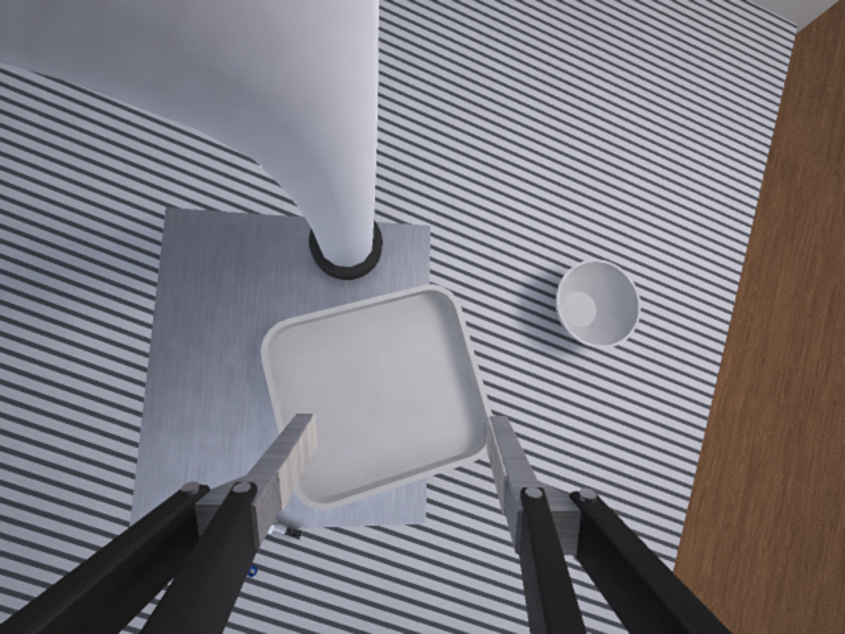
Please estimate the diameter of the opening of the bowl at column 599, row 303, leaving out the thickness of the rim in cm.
about 10.5 centimetres
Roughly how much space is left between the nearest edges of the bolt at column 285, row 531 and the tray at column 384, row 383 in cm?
about 3.3 centimetres
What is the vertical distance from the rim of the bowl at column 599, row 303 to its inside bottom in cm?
about 4.7 centimetres
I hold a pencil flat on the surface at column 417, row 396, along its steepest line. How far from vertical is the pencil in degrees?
about 90°
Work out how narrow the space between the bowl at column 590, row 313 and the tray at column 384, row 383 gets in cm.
about 11.1 centimetres
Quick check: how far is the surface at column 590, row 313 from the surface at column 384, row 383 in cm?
about 29.0 centimetres
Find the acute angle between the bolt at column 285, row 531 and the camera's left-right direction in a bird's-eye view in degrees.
about 21°
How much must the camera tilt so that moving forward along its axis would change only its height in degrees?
about 11°
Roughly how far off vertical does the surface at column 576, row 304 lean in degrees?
about 90°
